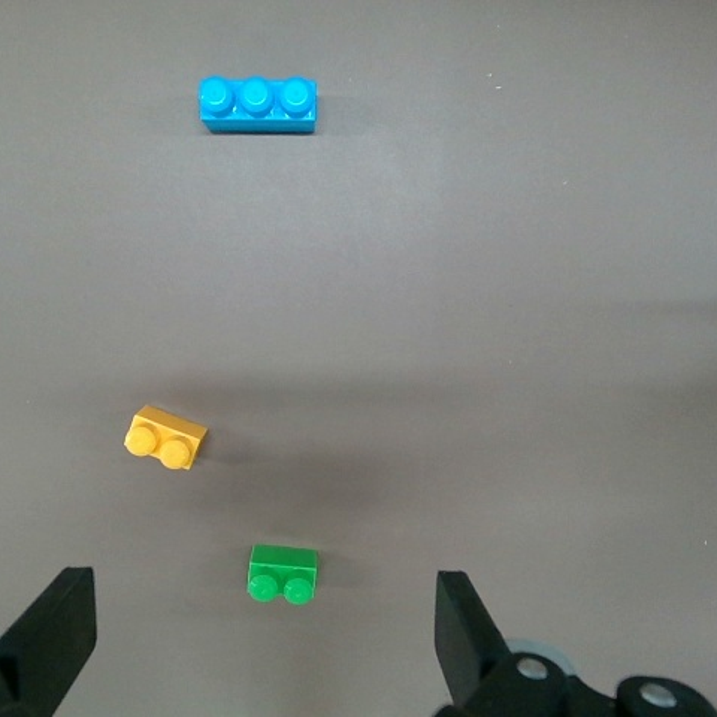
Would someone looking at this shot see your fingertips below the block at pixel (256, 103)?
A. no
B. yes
B.
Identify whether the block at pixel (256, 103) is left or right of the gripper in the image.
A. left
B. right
A.
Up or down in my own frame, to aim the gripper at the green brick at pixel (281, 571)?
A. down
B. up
A.
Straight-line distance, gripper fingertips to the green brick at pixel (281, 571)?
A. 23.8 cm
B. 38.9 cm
B.
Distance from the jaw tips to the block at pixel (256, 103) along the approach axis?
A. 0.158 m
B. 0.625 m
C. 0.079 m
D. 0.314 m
D.
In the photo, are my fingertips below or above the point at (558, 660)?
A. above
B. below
A.
